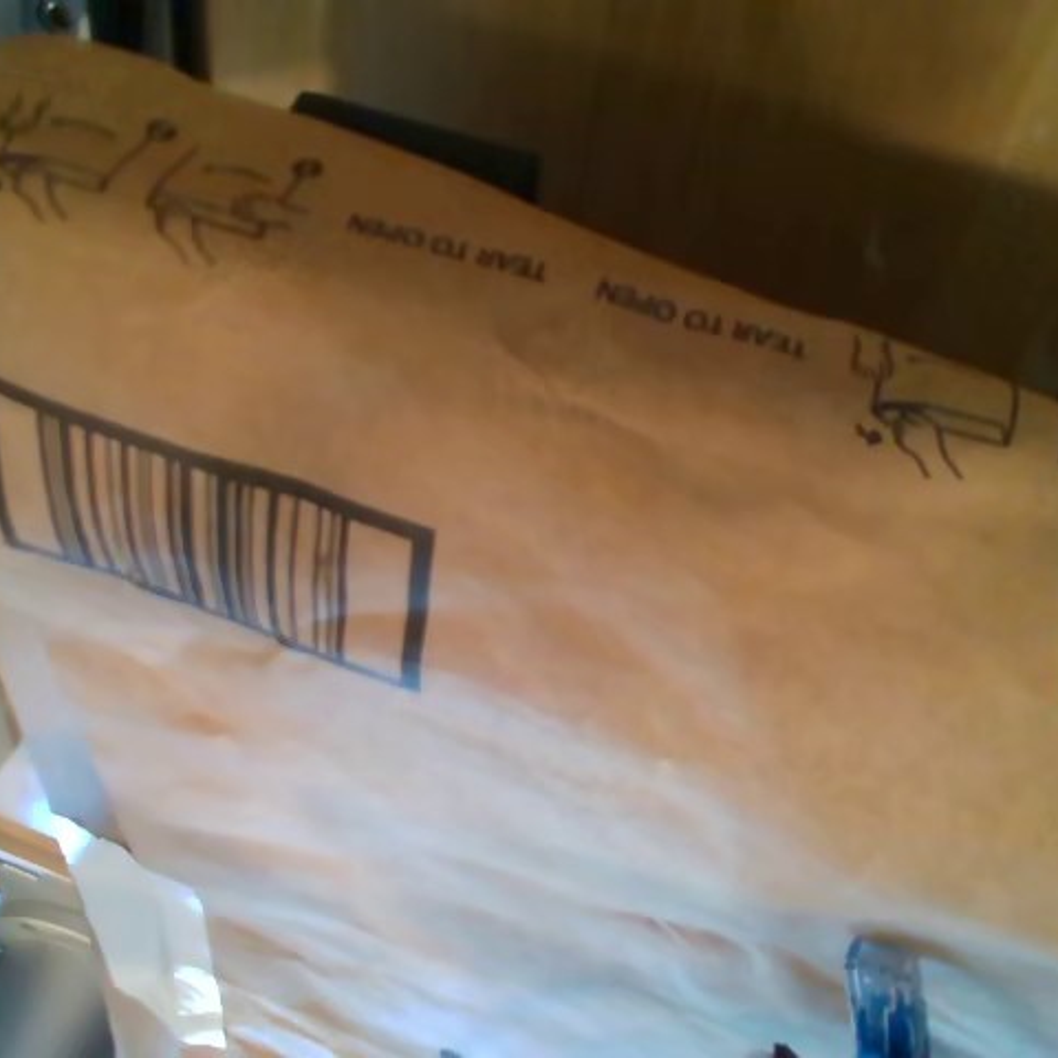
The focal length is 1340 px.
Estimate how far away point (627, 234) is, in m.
0.26
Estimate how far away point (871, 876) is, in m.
0.20
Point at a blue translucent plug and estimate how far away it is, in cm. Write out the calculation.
Position in the image: (882, 999)
Endpoints: (848, 1002), (923, 992)
Size in pixels = √((923 - 848)² + (1002 - 992)²) = 76 px
Physical size ≈ 1.3 cm
Distance = focal length × physical size / size in pixels = 1340 × 1.3 / 76 = 22.9 cm
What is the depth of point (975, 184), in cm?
23.1
